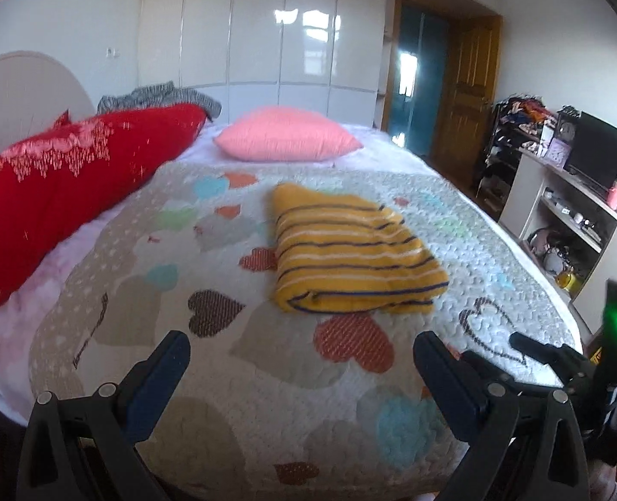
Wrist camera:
Q: How far is the surface at column 165, row 224 from where the picture was taken in mm? Return JSON.
A: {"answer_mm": 435}
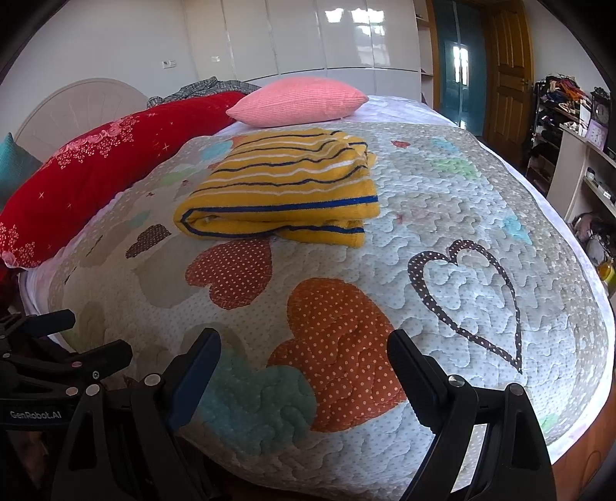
Q: How far is the surface at column 384, row 429 from where the picture was taken in mm? Return JSON.
A: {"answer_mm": 115}
